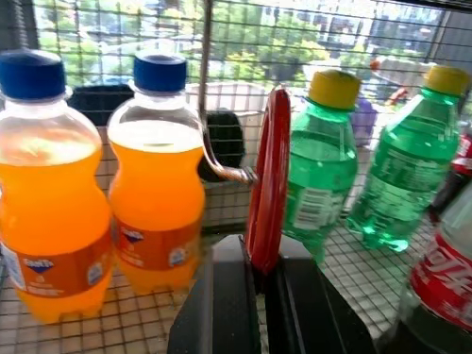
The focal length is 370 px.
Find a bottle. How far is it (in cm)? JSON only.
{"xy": [419, 141], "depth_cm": 31.7}
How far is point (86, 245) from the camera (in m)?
0.233
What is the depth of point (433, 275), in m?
0.195
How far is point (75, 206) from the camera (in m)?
0.219
